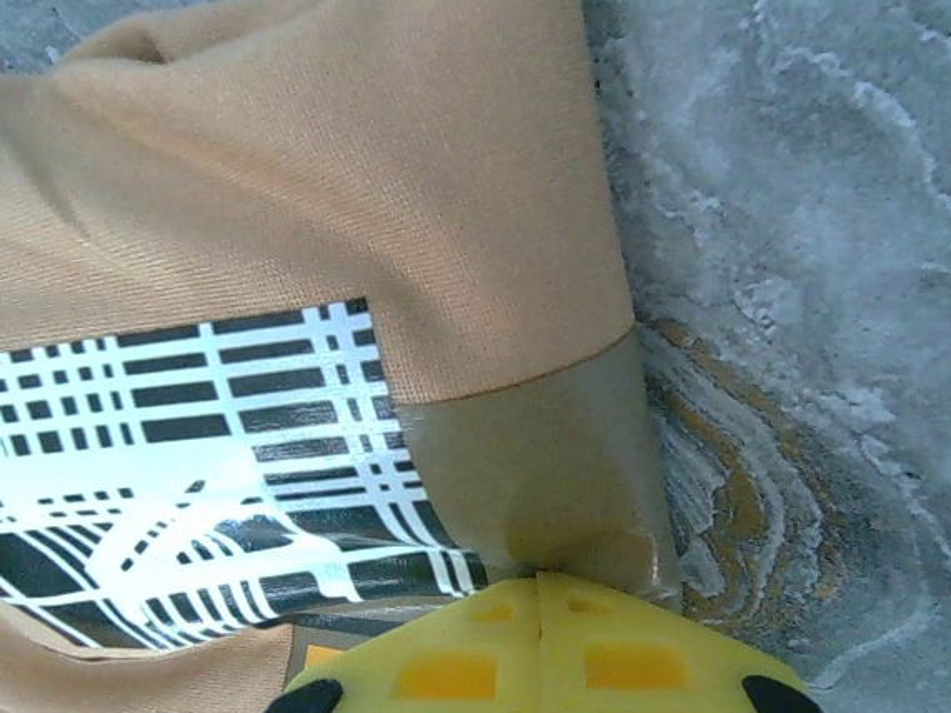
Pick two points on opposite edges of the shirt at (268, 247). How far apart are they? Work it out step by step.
Physical size ≈ 8.1 cm
Endpoints: (227, 1), (330, 608)
Size in the image = √((330 - 227)² + (608 - 1)²) = 616 px
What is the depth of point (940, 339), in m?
0.066
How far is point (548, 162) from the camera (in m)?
0.067
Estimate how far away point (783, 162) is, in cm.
6.6
